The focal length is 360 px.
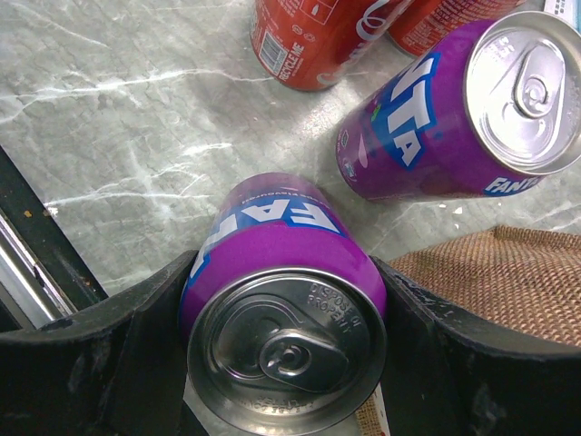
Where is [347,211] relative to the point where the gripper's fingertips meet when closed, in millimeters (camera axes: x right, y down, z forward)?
(35, -25, 73)

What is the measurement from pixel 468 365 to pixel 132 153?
0.619 ft

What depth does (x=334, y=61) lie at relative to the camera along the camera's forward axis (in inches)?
6.72

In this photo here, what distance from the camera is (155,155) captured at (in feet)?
0.654

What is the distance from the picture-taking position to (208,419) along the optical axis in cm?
20.7

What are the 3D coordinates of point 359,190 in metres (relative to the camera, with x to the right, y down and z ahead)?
(0.041, -0.018, 0.209)

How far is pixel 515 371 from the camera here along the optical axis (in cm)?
5.7

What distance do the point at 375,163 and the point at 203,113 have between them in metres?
0.103

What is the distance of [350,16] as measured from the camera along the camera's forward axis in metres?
0.131

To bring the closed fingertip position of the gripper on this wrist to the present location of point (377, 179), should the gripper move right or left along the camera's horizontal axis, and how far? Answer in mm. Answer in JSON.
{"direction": "right", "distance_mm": 42}

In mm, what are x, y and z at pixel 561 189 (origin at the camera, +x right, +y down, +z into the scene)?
(199, -23, 257)

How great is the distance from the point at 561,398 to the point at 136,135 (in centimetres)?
20.5

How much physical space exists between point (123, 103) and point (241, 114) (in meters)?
0.065

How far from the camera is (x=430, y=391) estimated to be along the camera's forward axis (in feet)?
0.288

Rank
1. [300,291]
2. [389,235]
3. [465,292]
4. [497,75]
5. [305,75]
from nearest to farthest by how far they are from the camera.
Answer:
[300,291], [497,75], [465,292], [305,75], [389,235]

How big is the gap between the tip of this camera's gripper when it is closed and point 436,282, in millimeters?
81

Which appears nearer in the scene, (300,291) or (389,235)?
(300,291)

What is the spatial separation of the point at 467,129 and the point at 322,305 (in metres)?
0.074

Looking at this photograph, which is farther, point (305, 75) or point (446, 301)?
point (305, 75)

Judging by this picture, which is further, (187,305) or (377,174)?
(377,174)

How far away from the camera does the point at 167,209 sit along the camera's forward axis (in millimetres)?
201

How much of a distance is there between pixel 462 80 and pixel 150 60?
0.165 meters

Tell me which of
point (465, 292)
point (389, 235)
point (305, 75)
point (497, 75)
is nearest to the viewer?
point (497, 75)

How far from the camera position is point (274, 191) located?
148 millimetres

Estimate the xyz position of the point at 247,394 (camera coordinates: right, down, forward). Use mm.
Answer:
(-12, 49, 99)

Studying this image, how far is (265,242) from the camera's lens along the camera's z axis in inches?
3.95

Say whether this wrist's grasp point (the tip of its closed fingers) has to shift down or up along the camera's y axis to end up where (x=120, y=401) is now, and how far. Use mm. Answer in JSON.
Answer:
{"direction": "down", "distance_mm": 20}
